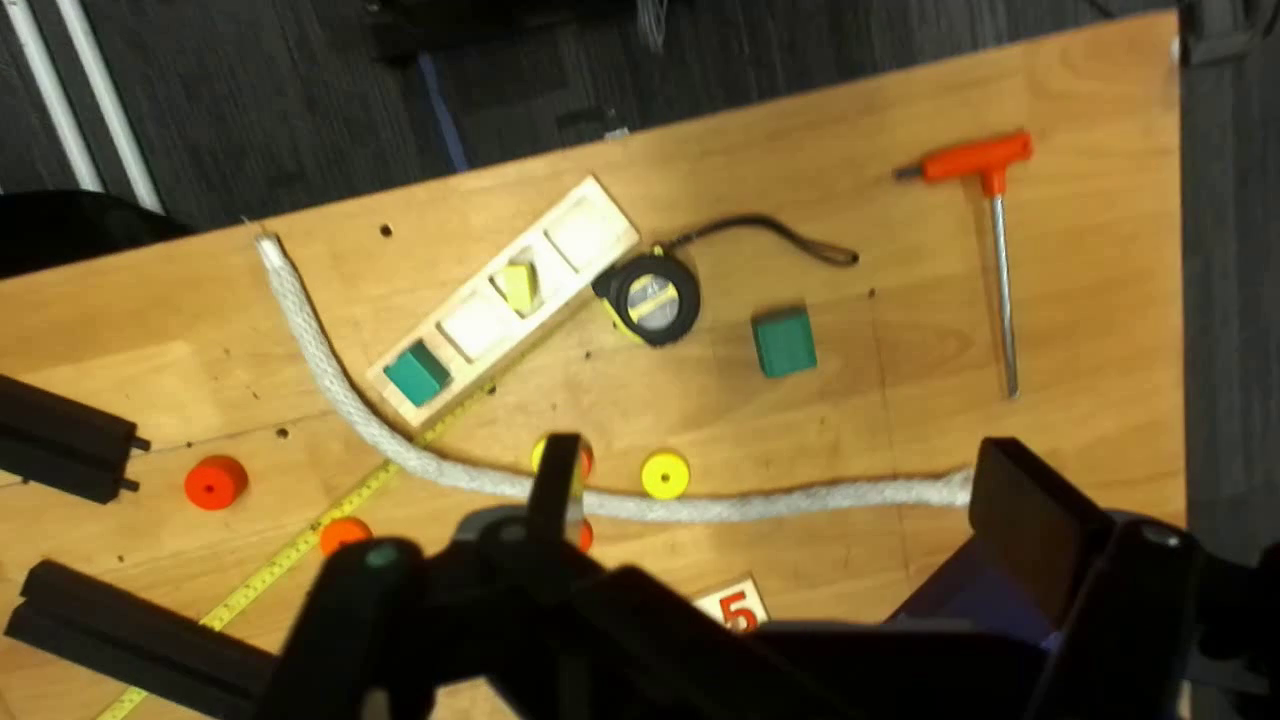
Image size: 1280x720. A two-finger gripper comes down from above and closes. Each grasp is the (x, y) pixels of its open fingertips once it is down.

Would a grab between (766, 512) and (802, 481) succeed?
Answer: No

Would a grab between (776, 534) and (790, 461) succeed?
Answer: Yes

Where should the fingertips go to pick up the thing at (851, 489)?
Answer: [[773, 521], [776, 476]]

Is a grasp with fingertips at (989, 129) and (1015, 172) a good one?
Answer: Yes

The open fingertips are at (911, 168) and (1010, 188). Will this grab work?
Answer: Yes

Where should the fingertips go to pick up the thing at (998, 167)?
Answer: [[911, 157], [1027, 175]]

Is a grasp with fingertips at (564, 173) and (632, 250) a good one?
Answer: No

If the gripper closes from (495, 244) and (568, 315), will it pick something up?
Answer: Yes

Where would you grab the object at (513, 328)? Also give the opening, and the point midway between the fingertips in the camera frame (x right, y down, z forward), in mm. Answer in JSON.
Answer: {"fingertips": [[497, 244], [583, 321]], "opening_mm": 81, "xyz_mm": [-73, -58, 524]}

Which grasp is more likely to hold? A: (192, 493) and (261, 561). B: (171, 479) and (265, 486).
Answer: B

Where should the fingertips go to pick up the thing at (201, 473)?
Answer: [[191, 452], [245, 508]]

